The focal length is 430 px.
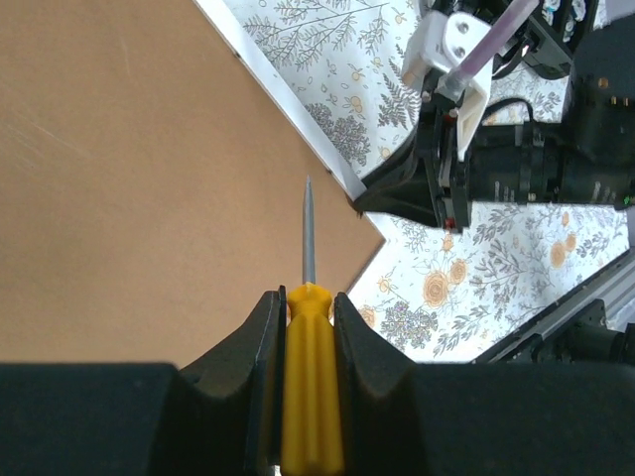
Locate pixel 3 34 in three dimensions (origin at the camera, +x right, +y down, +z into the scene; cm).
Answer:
(-19.3, -12.5, 26.1)

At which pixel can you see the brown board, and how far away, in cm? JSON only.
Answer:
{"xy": [93, 148], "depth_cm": 29.0}

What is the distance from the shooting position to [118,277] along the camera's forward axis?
11.85 inches

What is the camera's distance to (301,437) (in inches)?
3.53

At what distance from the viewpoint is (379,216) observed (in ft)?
1.359

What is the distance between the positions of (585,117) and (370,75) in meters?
0.237

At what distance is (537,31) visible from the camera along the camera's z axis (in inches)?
19.29

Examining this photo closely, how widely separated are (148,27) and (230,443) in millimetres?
328

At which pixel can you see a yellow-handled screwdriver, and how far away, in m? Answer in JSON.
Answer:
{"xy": [311, 376], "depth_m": 0.102}

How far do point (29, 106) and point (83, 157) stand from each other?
0.139 ft

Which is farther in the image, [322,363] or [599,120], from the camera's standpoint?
[599,120]

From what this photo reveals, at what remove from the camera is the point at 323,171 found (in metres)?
0.373

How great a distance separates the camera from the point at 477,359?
52.7 cm

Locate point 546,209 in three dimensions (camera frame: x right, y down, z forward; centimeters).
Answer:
(32.4, -4.0, 60.1)

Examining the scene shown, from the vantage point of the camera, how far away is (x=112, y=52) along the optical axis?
0.964ft

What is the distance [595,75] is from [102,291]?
32.2cm

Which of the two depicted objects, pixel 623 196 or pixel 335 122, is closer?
pixel 623 196

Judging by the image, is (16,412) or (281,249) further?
(281,249)

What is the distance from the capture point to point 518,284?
56.8 cm
